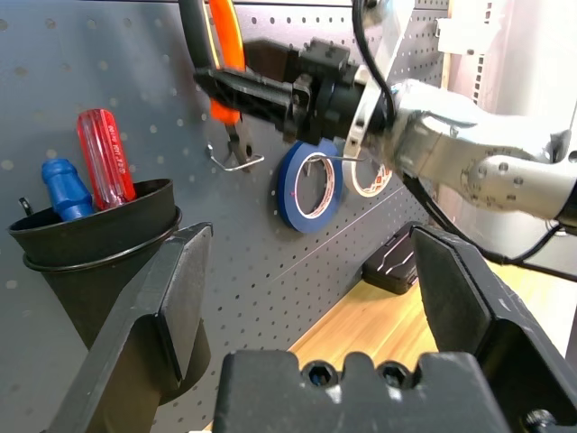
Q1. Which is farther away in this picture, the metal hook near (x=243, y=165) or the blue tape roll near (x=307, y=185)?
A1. blue tape roll

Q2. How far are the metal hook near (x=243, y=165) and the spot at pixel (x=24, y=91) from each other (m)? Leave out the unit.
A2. 0.177

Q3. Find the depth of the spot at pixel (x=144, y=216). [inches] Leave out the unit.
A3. 7.0

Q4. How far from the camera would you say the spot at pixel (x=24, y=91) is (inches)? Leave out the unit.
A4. 8.4

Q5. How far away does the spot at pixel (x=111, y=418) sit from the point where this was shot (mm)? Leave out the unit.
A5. 65

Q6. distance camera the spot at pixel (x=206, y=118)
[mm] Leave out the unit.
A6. 314

